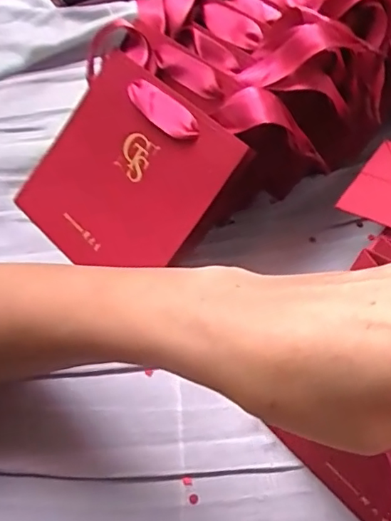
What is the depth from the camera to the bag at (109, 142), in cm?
37.9
